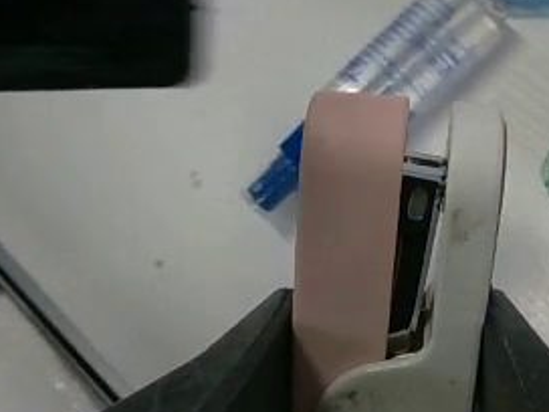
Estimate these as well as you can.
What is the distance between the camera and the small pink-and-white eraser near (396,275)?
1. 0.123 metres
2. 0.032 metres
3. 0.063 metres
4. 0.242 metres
1.

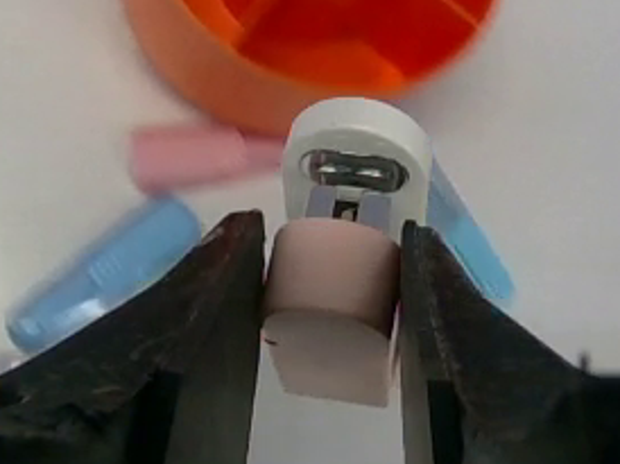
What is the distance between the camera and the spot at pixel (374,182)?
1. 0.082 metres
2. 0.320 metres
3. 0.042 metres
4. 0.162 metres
4.

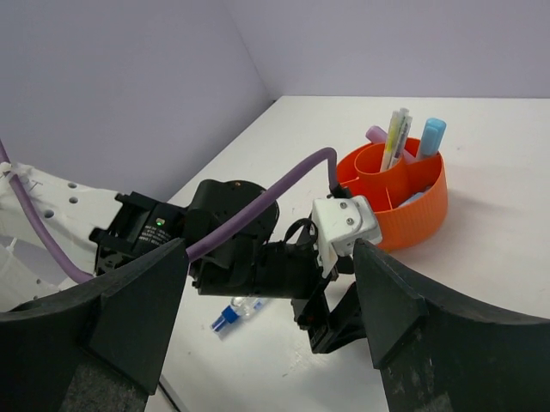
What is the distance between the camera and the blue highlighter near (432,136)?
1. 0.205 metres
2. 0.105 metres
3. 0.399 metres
3.

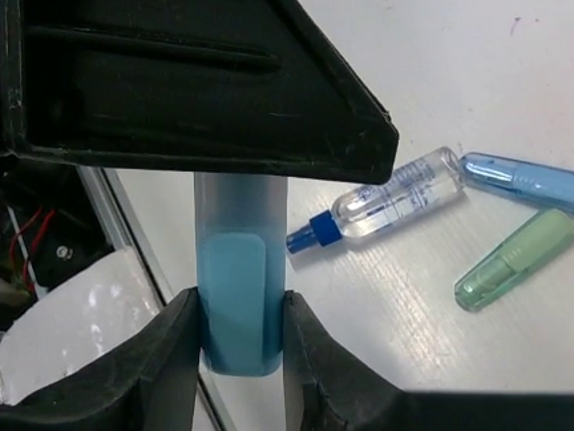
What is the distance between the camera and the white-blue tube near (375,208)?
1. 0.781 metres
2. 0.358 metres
2.

